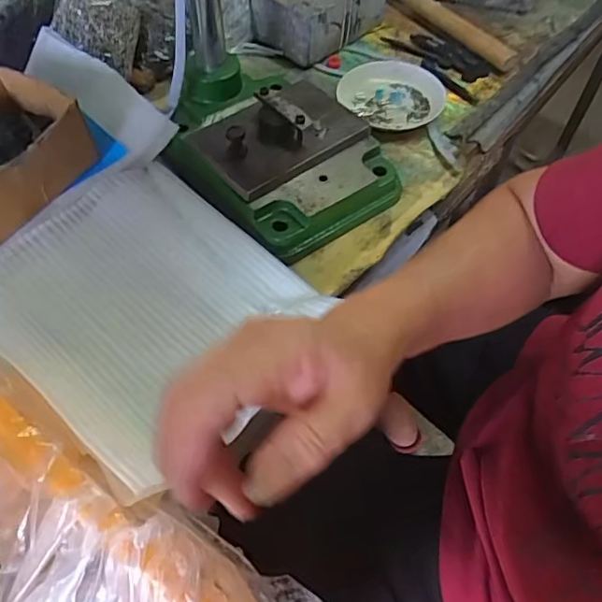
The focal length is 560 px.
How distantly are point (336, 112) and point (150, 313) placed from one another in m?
0.256

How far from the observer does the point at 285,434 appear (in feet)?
0.685

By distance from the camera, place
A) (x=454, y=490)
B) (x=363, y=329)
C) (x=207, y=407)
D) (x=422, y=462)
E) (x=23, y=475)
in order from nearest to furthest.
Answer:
(x=207, y=407) < (x=363, y=329) < (x=23, y=475) < (x=454, y=490) < (x=422, y=462)

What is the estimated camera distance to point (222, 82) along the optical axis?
0.555 metres

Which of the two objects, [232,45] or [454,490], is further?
[232,45]

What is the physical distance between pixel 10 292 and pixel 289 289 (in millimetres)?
233

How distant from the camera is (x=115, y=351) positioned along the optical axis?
441 millimetres

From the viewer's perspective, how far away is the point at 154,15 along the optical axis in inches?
24.57

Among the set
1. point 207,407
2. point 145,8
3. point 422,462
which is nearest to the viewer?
point 207,407

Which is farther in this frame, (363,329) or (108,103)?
(108,103)

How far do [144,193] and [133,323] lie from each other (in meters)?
0.135

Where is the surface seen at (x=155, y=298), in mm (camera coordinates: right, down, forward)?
(-124, -2, 474)

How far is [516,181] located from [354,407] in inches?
8.68

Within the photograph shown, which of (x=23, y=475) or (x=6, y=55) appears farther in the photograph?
(x=6, y=55)

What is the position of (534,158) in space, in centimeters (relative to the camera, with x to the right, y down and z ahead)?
(50.0, -30.6, 119.1)

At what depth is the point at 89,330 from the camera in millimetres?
452

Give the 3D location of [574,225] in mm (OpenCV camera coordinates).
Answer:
(153, -42, 311)

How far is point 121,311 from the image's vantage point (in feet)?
1.520

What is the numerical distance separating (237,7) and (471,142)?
0.309 meters

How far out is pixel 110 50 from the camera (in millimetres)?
587

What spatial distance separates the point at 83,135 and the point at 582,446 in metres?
0.466

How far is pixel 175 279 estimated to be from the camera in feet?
1.580

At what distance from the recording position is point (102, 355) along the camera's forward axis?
0.437 m
